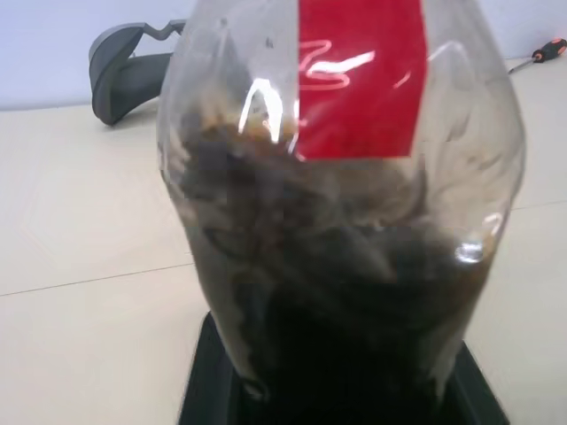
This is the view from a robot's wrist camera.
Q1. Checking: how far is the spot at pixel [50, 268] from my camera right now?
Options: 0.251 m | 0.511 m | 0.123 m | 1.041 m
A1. 0.251 m

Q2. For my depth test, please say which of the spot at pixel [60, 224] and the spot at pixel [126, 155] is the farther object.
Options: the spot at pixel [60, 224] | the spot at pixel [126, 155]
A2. the spot at pixel [126, 155]

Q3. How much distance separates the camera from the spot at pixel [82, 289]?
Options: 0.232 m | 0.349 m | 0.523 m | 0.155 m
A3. 0.232 m

